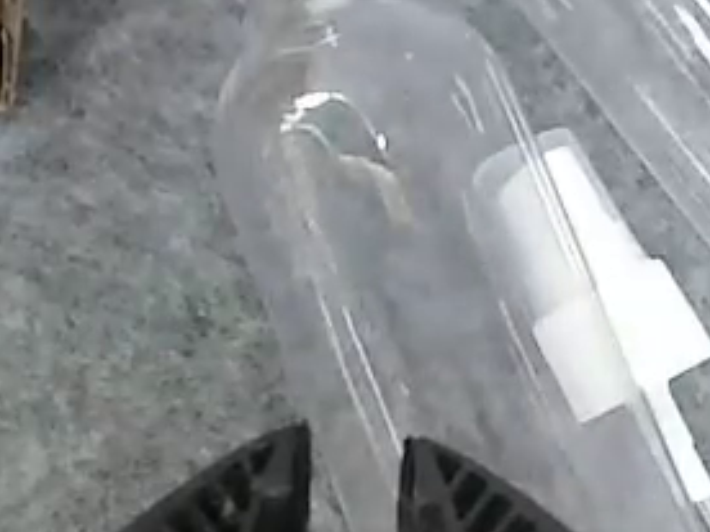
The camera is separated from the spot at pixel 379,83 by 180 mm.
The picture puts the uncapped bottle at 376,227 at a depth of 174 mm.
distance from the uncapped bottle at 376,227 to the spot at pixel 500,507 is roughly 64 mm
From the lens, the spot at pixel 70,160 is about 168 mm away.
